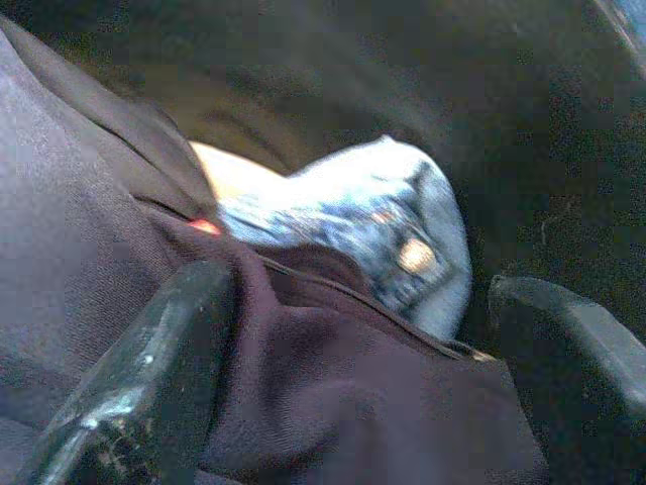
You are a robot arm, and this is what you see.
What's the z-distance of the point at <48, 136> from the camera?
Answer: 9.7 cm
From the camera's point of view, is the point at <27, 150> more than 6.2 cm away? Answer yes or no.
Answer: yes
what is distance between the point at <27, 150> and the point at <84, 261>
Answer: 2.9 cm
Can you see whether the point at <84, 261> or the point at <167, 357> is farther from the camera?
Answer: the point at <84, 261>
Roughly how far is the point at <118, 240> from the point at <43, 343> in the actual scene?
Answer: 2.6 cm
